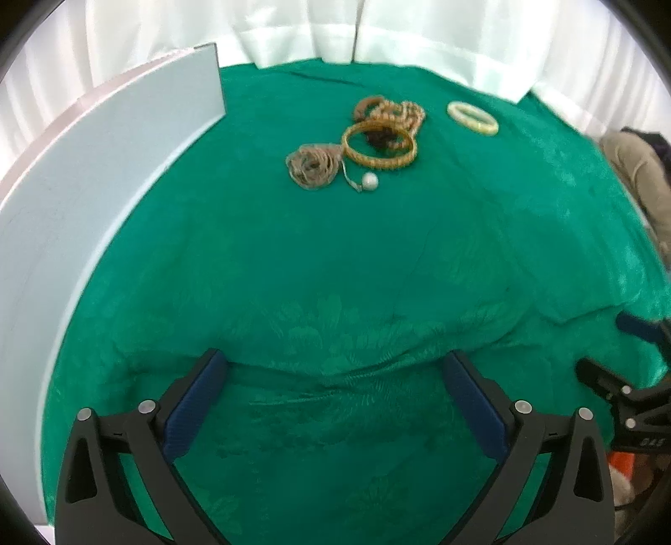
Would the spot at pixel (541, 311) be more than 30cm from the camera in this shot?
No
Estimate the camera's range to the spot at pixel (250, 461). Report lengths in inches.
The spot at pixel (250, 461) sits about 3.8in away.
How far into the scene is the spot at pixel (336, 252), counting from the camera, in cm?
It's about 15.8cm away.
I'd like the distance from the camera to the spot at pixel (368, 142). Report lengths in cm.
It's about 21.8cm away.
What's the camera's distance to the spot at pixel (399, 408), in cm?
Close to 11.3cm.
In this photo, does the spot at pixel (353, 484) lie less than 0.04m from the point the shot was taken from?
No
